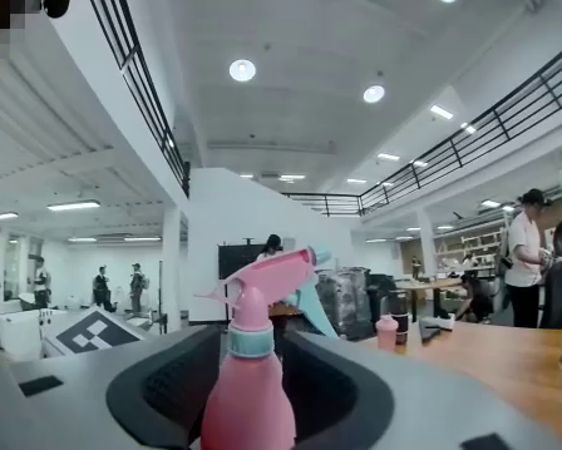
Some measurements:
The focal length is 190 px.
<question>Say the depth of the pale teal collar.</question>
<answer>About 10 cm.</answer>
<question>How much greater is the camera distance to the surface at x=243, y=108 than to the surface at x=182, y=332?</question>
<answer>About 370 cm.</answer>
